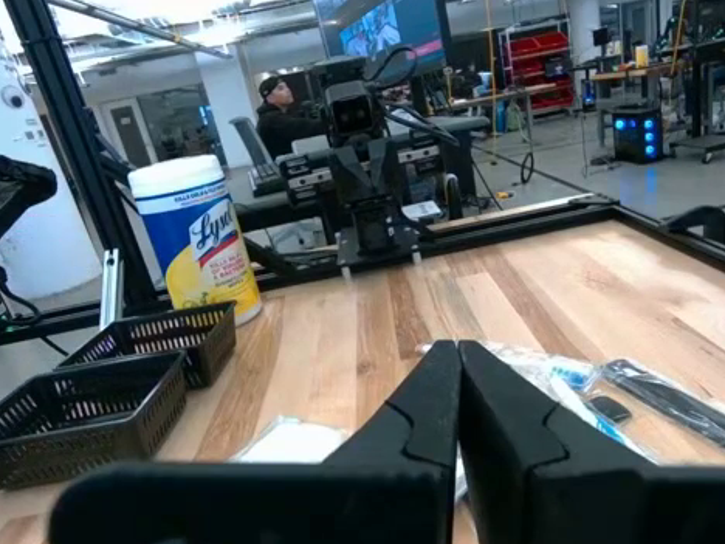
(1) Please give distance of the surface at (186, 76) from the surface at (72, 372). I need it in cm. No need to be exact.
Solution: 531
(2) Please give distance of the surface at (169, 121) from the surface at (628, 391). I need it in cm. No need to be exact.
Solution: 555
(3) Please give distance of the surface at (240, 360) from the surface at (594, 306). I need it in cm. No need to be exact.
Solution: 38
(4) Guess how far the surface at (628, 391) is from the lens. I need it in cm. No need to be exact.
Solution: 36
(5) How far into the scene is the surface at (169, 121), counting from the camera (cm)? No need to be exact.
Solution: 524
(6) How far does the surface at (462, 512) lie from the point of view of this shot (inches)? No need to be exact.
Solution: 12
